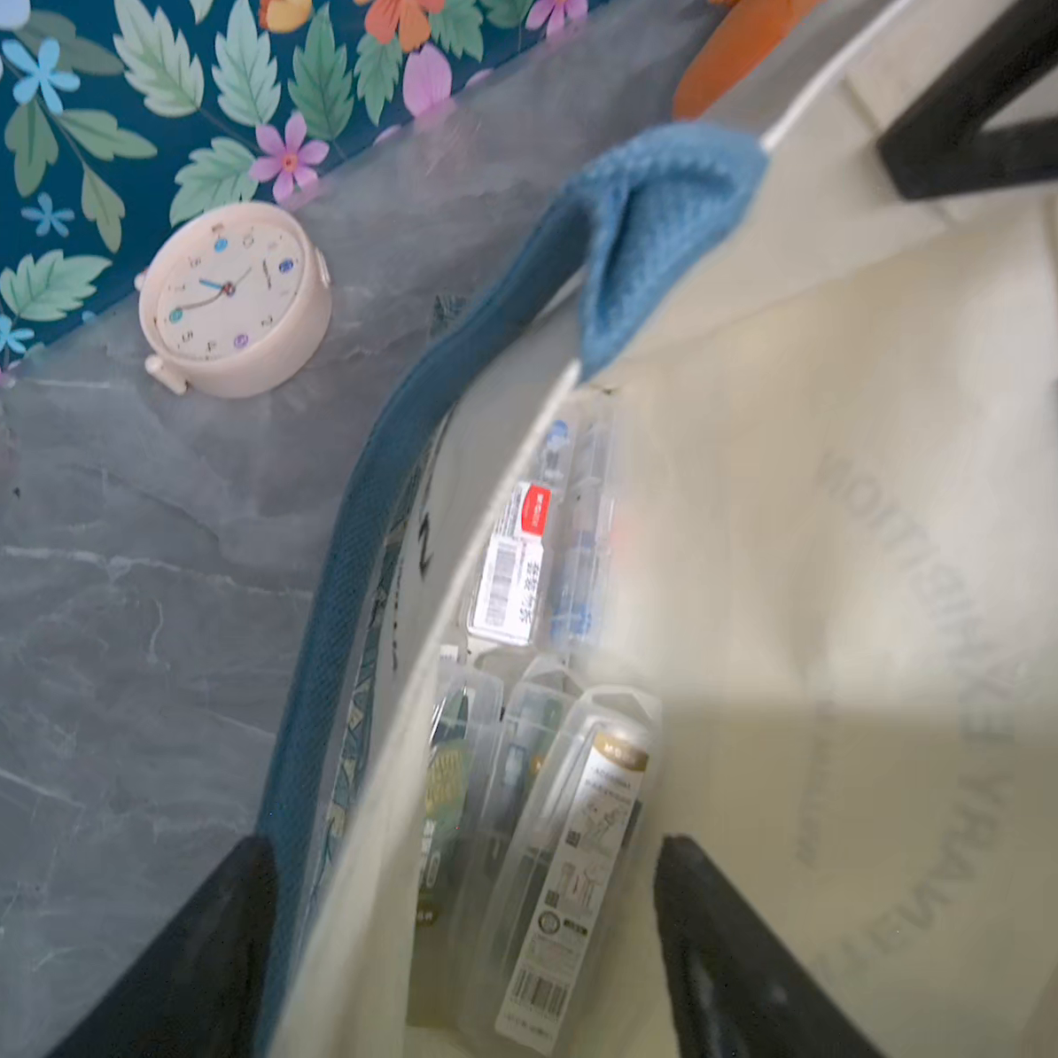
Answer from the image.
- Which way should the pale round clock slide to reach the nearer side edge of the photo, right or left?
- left
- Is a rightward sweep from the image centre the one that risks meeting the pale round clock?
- no
